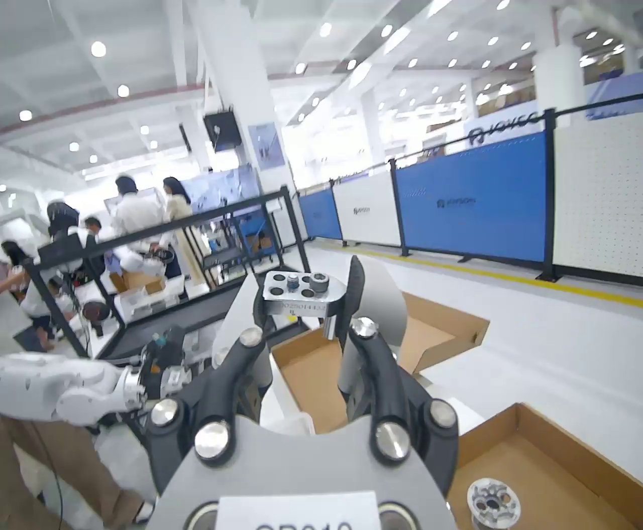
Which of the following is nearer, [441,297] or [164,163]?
[441,297]

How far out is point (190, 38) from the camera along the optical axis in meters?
2.879

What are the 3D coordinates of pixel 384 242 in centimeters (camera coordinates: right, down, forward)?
(79.8, -20.9, 278.3)

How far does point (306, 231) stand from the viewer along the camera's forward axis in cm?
421.5

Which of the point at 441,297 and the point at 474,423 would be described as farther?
the point at 441,297

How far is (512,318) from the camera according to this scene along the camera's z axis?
1347mm

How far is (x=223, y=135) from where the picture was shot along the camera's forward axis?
275.9 centimetres

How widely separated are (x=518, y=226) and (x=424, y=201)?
76.6 centimetres

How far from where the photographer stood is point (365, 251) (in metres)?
3.001

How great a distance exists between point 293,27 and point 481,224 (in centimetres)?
382.4

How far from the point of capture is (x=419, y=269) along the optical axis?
6.975ft

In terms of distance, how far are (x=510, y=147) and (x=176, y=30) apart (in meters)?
3.787

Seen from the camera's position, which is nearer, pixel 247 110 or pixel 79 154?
pixel 247 110

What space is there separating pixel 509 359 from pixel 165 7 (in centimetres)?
441.8

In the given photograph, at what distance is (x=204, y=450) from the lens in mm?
52

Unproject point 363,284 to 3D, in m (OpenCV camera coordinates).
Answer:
(0.020, 0.010, 0.099)

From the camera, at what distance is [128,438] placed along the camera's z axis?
3.962 ft
